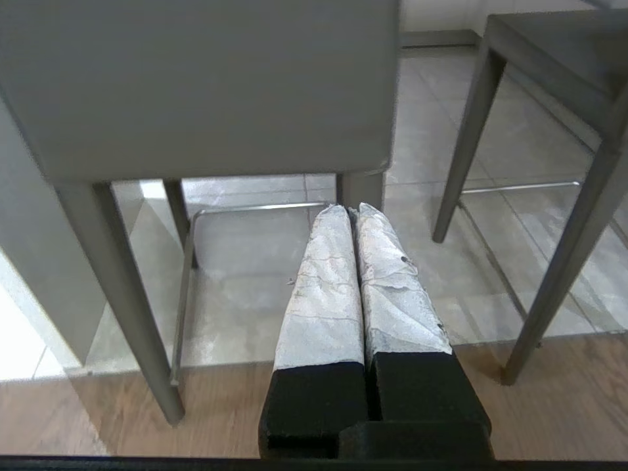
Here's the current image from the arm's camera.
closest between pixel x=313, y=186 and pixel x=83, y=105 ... pixel x=83, y=105
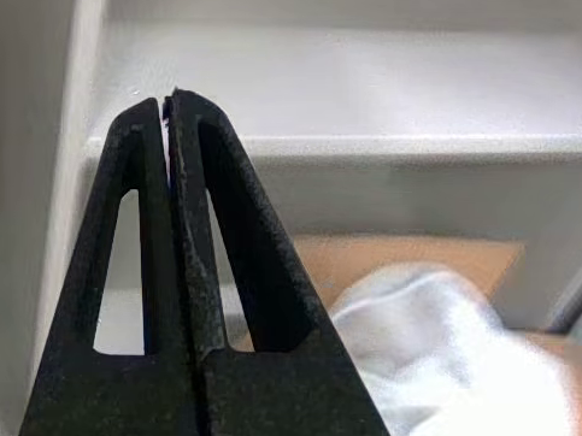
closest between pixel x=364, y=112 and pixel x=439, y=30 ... pixel x=364, y=112
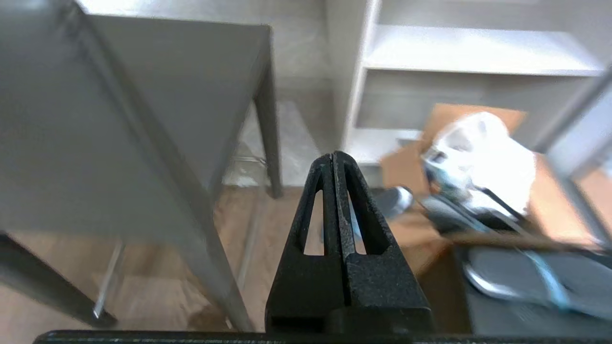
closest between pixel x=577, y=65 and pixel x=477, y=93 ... pixel x=577, y=65
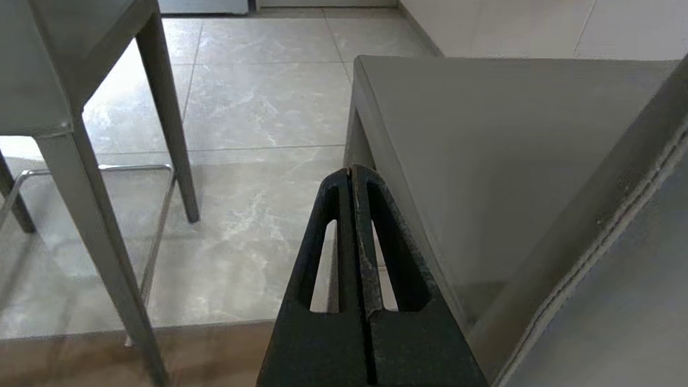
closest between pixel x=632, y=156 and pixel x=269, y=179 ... pixel x=632, y=156
